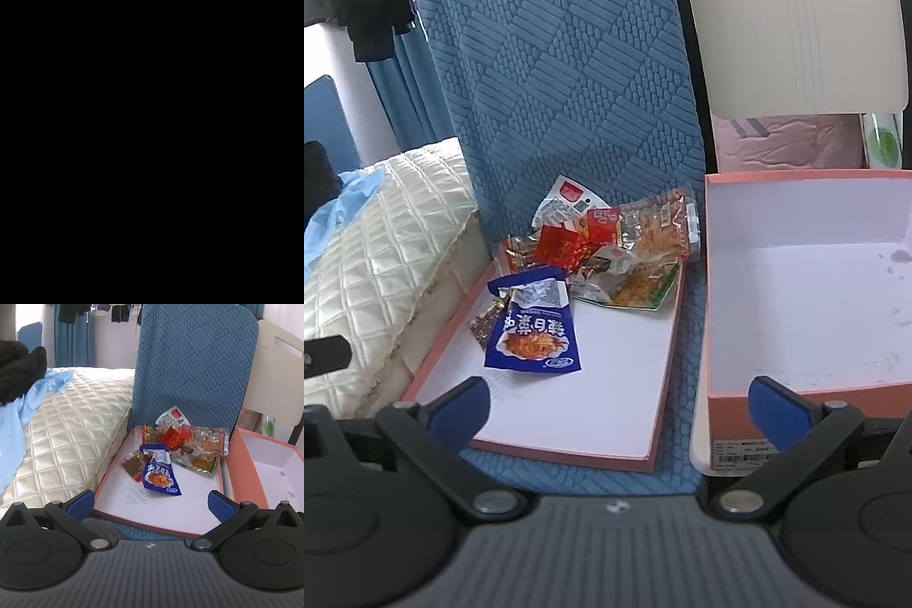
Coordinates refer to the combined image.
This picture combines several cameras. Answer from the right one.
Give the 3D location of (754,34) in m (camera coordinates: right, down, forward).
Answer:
(0.182, -0.339, 0.422)

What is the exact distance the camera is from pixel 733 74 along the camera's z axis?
0.463 m

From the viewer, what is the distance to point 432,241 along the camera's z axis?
543mm

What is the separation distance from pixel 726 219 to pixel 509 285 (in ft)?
0.985

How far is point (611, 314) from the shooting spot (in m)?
0.534

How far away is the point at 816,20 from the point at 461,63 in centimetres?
47.8

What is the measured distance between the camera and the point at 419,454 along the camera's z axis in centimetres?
6.9

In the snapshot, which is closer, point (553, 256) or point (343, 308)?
point (343, 308)

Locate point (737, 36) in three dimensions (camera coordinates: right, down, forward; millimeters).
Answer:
(160, -337, 428)

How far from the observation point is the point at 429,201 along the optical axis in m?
0.601

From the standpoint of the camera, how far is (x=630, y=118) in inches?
19.46

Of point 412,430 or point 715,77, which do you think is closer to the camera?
point 412,430

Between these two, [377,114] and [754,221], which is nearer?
[754,221]

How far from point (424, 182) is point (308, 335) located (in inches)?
14.00

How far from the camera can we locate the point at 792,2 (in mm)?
382

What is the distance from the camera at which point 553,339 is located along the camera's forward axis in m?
0.515

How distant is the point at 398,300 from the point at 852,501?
0.514 metres
